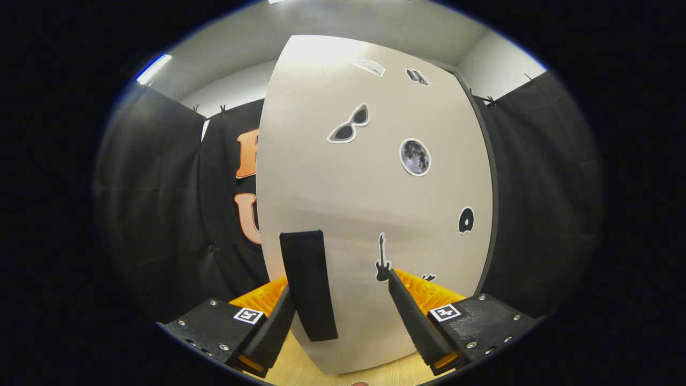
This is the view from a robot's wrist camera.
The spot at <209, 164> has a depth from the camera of 0.771 m.
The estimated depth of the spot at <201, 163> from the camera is 0.758 m.
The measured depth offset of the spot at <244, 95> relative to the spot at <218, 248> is 0.191 m.
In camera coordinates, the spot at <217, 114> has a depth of 0.812 m.
